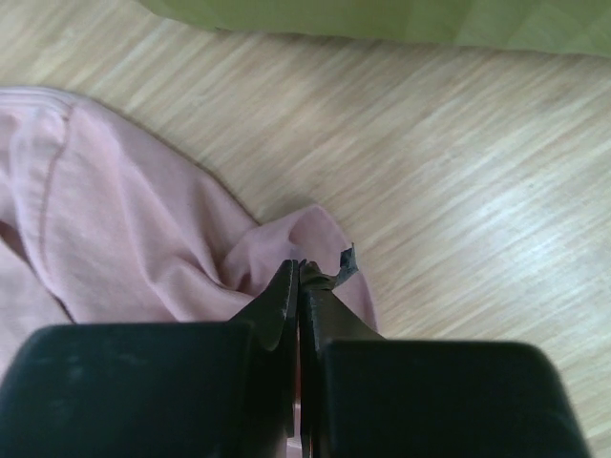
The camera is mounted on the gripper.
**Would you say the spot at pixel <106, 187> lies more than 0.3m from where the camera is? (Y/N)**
N

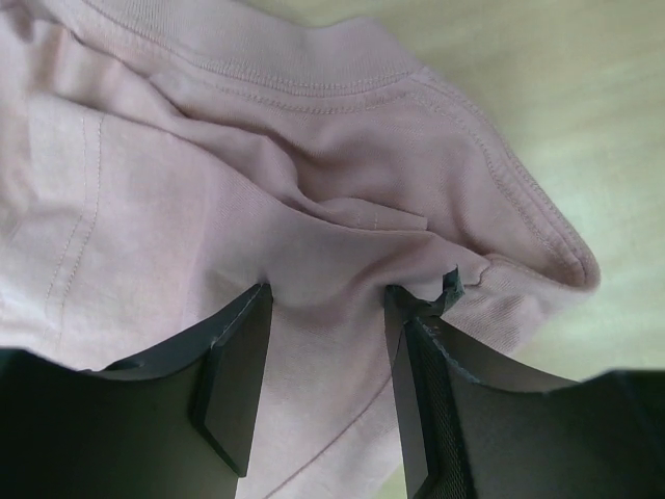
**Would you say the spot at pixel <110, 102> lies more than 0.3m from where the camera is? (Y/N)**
N

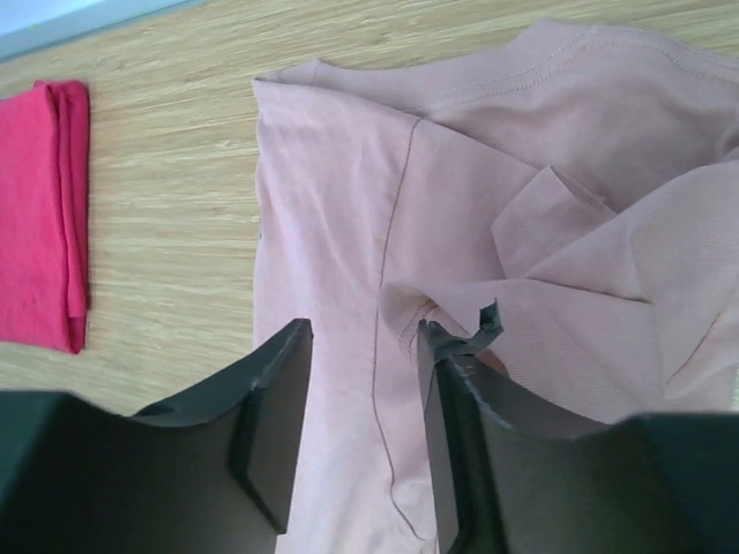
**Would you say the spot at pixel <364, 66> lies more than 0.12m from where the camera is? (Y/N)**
Y

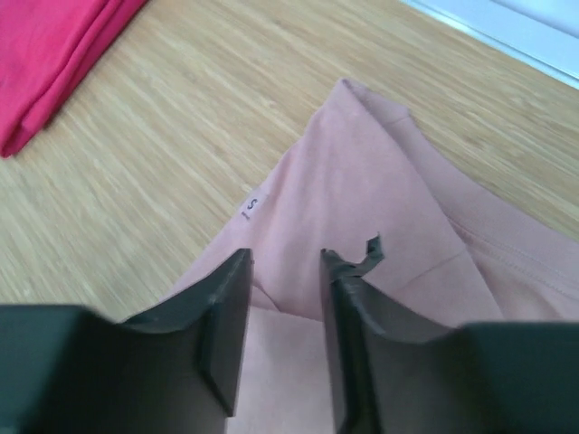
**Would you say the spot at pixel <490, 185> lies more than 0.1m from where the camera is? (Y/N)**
Y

